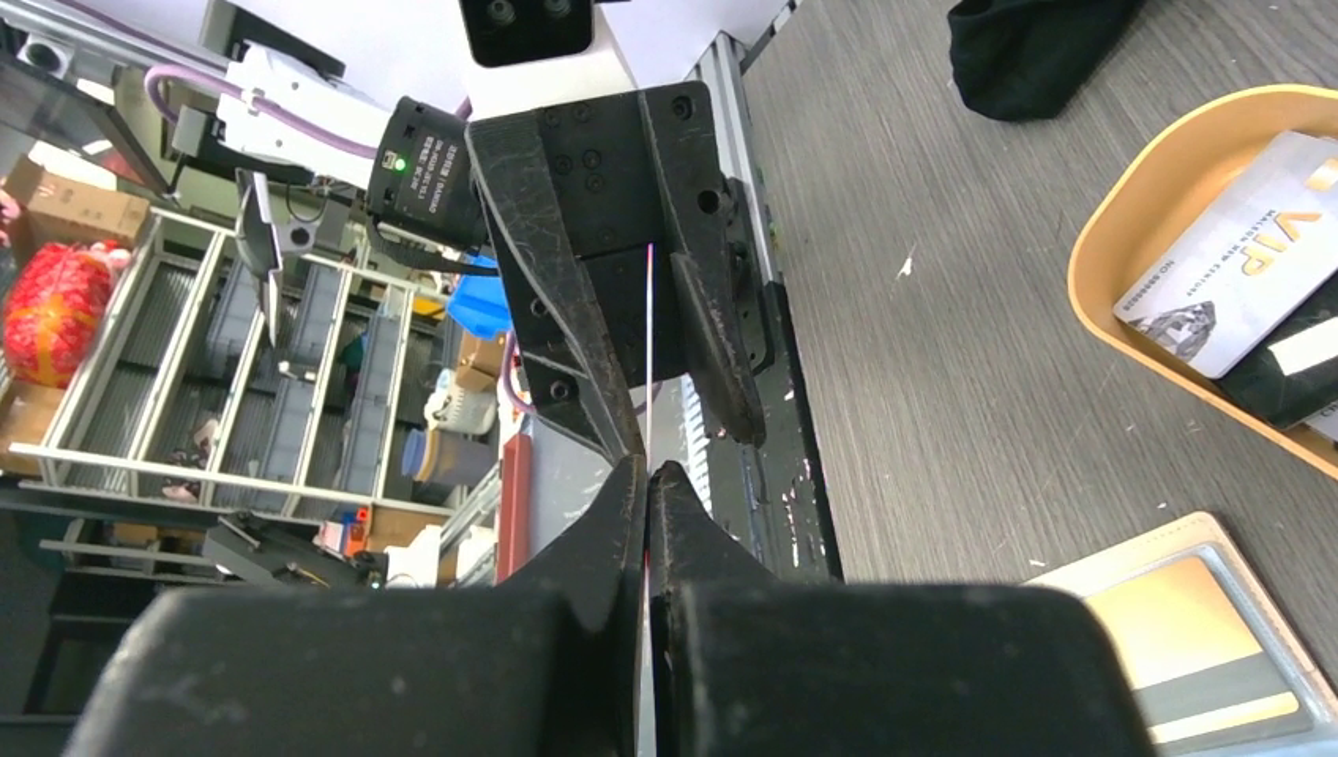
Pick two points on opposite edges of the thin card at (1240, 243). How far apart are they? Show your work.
Physical size ≈ 4.9 cm
Edge pixels: (1206, 210), (1302, 301)
Size in the image = √((1302 − 1206)² + (301 − 210)²) = 132 px
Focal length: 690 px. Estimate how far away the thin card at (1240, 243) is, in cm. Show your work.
Depth = focal length × physical size ÷ size in the image = 690 × 4.9 ÷ 132 = 25.6 cm
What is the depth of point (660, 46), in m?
0.728
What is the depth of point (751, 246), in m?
0.563
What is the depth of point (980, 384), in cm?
35.6
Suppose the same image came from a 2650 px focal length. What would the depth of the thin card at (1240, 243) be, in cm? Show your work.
Depth = focal length × physical size ÷ size in the image = 2650 × 4.9 ÷ 132 = 98.4 cm
